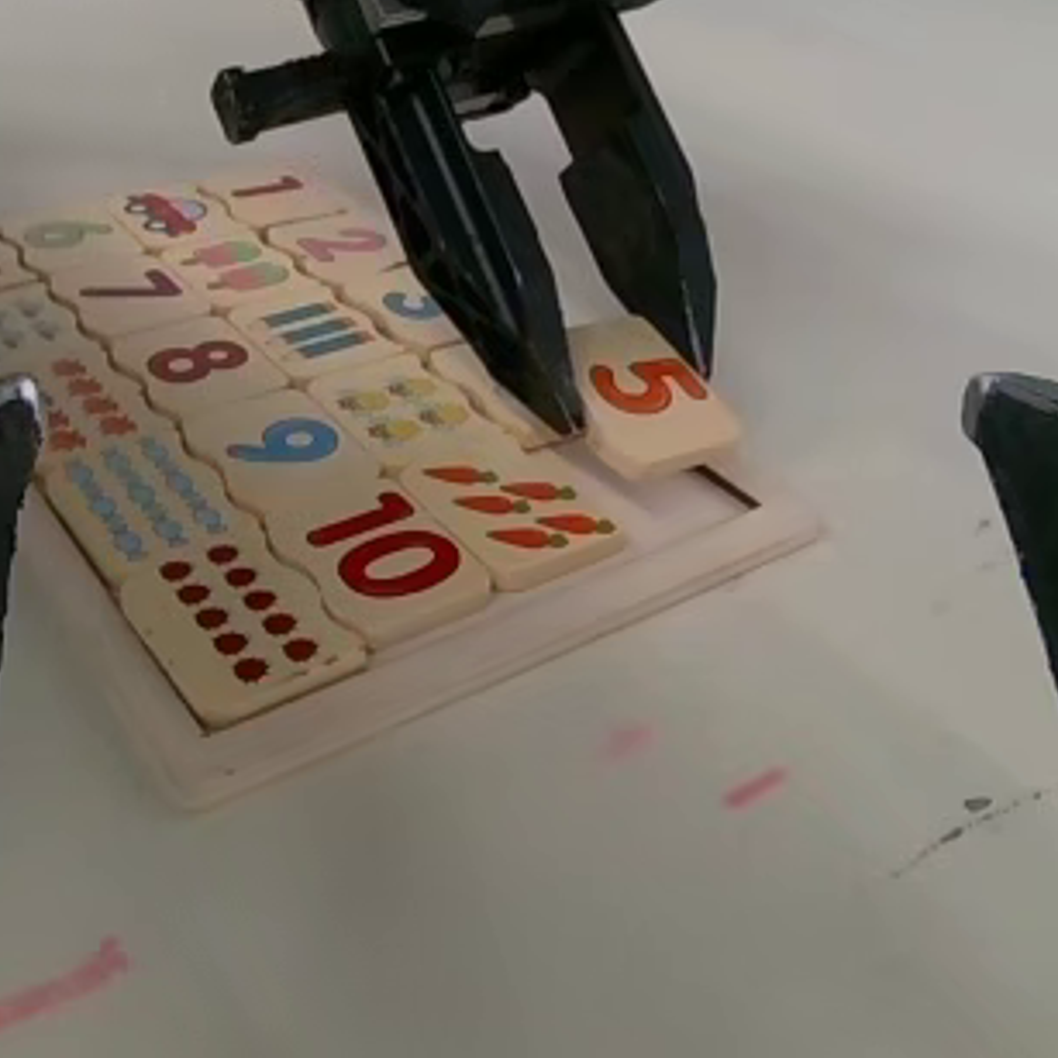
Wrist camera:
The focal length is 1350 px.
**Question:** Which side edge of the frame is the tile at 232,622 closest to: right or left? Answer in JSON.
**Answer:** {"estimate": "left"}

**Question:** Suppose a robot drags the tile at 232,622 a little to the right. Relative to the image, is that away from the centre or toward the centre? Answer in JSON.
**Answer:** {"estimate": "toward the centre"}

